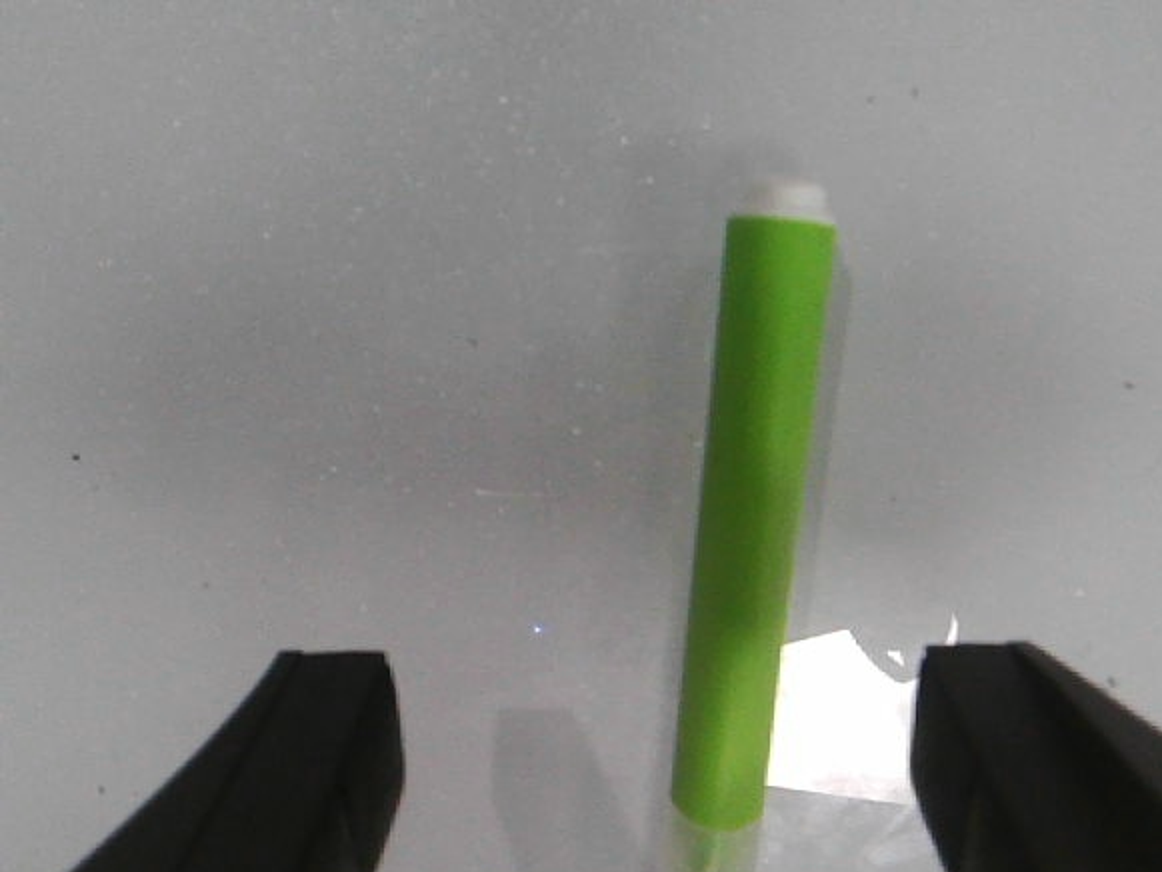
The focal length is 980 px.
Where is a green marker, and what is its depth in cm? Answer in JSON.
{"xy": [781, 245], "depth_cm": 13.5}
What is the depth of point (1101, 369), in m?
0.15
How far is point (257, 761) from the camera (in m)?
0.09
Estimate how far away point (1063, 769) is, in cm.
8.9
